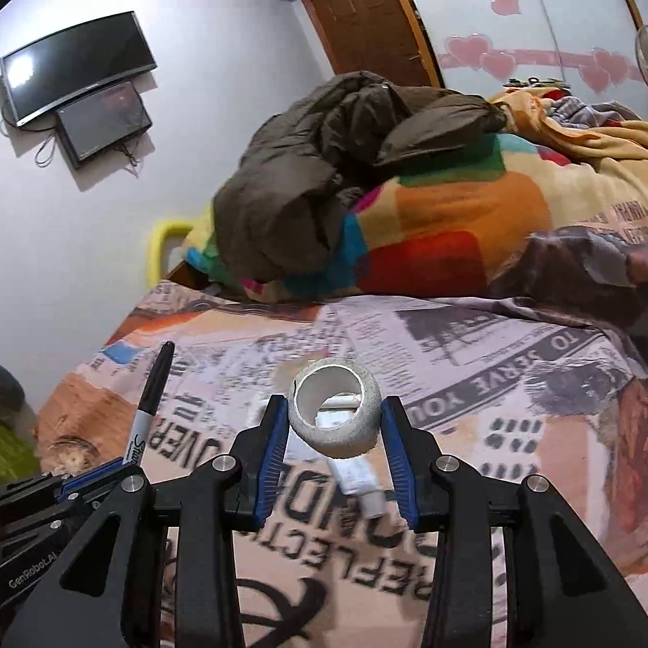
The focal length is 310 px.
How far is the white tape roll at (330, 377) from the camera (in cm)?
11.8
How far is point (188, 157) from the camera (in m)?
1.22
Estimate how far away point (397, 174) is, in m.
0.37
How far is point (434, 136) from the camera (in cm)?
32.3
